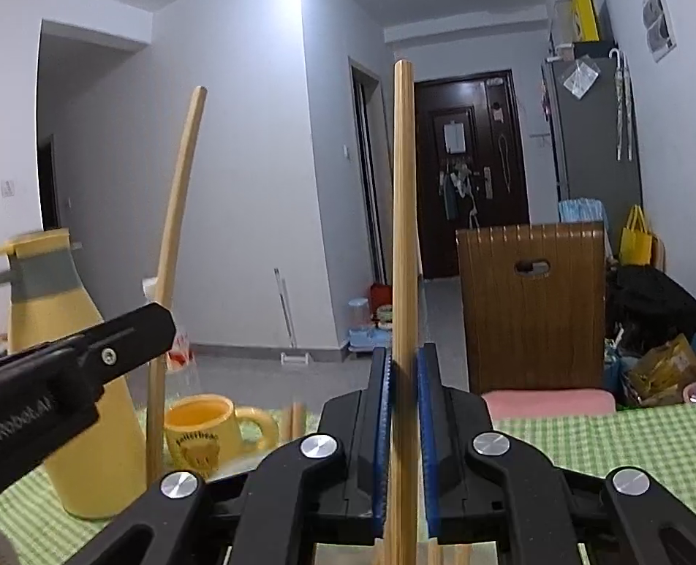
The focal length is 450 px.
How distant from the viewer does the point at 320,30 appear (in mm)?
2736

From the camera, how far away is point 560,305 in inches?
41.42

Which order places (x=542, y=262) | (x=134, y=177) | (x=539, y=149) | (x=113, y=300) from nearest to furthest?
(x=542, y=262) → (x=134, y=177) → (x=113, y=300) → (x=539, y=149)

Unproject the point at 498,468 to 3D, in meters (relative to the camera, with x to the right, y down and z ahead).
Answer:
(0.025, 0.033, 0.071)

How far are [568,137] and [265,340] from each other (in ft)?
7.903

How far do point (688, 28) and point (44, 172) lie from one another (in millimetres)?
5193

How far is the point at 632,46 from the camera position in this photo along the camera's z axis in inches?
78.86

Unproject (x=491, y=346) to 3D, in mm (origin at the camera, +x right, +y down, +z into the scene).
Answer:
(375, 172, 1142)

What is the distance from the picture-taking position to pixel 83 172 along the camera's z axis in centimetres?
348.1

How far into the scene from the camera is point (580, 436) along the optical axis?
1.487 ft

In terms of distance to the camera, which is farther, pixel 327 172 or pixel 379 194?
pixel 379 194

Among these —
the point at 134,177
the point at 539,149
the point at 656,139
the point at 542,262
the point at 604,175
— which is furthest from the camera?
the point at 539,149

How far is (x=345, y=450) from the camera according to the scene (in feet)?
0.271

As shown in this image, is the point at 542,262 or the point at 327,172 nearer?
the point at 542,262

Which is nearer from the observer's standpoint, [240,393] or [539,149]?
[240,393]

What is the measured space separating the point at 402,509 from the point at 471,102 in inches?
186.40

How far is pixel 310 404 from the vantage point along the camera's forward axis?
7.580 ft

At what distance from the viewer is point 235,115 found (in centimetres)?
275.6

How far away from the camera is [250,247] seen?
2.912 metres

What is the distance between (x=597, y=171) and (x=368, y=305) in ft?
5.790

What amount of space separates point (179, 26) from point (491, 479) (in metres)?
3.598

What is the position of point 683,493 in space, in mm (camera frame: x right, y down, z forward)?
(306, 212, 305)
